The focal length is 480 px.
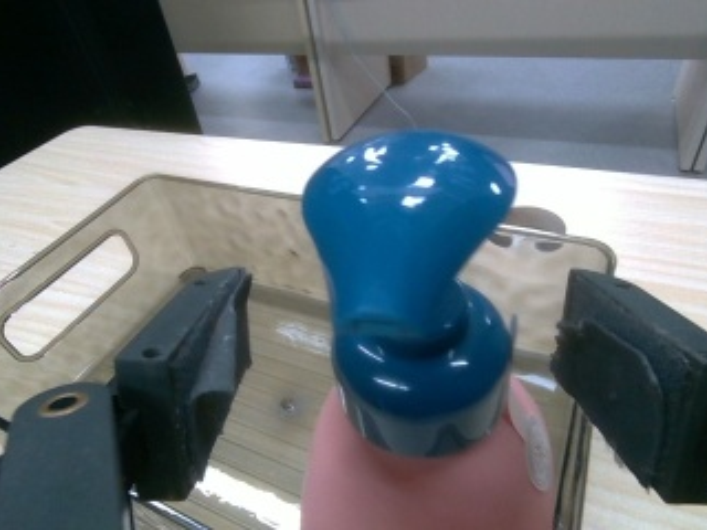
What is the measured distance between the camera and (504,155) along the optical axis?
162.5 cm

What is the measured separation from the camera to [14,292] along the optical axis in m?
0.236

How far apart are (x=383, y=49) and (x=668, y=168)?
0.963 meters

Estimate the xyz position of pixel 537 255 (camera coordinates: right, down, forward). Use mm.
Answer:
(82, -4, 212)

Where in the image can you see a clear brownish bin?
[224, 188]

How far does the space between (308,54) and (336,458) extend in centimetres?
173.7

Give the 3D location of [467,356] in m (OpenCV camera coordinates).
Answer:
(0.022, 0.017, 0.091)

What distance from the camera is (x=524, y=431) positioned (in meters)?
0.105

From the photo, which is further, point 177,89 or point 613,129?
point 613,129

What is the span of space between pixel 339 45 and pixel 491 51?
51.1cm

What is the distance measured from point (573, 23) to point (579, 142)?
44.6 cm

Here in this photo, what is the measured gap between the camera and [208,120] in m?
2.218

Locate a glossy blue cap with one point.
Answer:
[412,332]

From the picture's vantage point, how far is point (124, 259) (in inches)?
14.34

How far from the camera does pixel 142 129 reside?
1.466 metres

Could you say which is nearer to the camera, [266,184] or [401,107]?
[266,184]

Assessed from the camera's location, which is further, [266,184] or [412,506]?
[266,184]

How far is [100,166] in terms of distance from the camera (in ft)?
1.613

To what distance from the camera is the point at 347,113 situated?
73.90 inches
